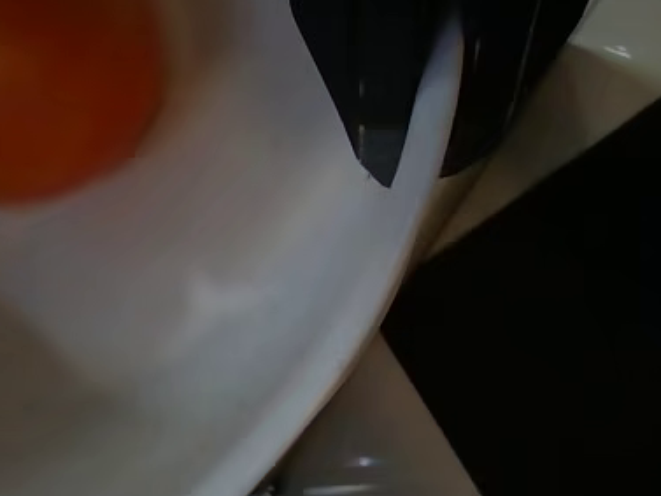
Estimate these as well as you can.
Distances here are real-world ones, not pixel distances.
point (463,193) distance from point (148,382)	24.2 in
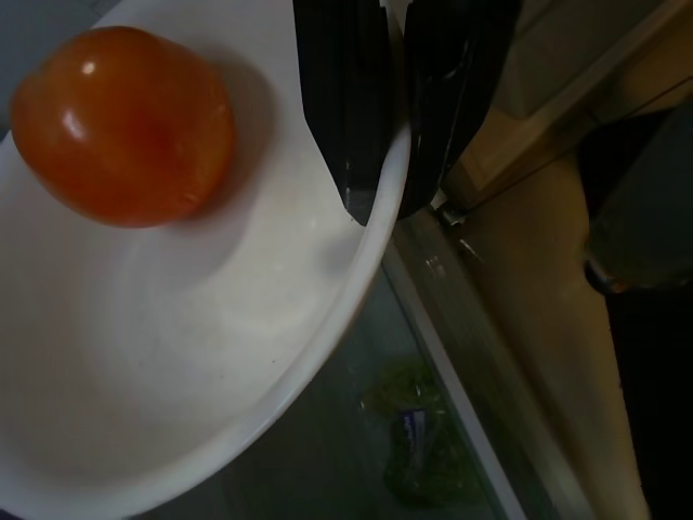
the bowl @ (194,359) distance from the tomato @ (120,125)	2.9 in
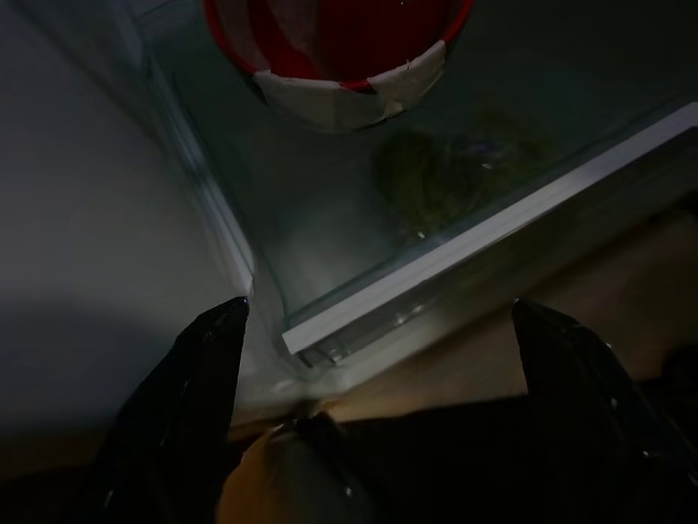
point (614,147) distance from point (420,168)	7.7 in
